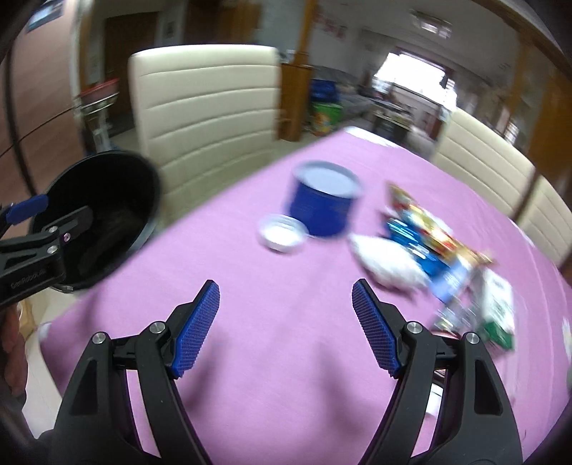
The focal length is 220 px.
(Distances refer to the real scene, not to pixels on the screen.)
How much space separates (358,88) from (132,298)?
19.079 ft

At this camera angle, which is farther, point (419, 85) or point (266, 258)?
point (419, 85)

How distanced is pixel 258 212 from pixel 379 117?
324.5 cm

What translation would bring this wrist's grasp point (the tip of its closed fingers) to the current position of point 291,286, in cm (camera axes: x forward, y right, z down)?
(5.5, 0.4, 1.2)

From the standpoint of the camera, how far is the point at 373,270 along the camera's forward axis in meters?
0.19

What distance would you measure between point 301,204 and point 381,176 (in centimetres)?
22.4

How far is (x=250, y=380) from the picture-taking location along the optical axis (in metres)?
0.12

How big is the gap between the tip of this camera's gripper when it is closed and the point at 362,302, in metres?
0.05

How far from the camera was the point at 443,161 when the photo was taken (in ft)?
1.92

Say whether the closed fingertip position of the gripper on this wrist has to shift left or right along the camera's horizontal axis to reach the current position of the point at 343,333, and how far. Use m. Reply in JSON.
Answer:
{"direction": "right", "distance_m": 0.045}

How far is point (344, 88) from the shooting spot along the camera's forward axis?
12.379 feet

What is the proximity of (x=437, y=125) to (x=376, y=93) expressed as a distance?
1.69 metres

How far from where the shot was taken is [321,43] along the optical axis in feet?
9.47

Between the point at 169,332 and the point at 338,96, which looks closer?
the point at 169,332

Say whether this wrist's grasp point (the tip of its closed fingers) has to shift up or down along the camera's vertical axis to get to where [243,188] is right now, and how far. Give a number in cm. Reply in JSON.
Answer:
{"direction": "up", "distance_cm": 9.0}

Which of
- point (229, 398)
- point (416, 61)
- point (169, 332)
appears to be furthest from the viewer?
point (416, 61)

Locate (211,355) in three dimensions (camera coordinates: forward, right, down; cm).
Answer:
(13.2, -5.2, 8.8)

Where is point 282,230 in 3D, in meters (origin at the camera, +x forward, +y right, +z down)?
(0.221, -0.003, 0.001)

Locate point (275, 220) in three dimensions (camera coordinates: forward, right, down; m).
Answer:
(0.227, -0.010, -0.010)

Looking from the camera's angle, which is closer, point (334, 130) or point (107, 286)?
point (107, 286)

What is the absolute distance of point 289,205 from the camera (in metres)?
0.24

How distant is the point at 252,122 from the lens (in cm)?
53.1

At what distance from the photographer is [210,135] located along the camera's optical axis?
1.494 feet

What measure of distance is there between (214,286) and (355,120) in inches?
160.29

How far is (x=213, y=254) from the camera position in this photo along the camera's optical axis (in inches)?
7.74

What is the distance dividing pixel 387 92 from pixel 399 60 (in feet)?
3.23

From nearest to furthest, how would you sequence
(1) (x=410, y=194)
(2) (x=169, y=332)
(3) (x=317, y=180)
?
(2) (x=169, y=332) → (3) (x=317, y=180) → (1) (x=410, y=194)
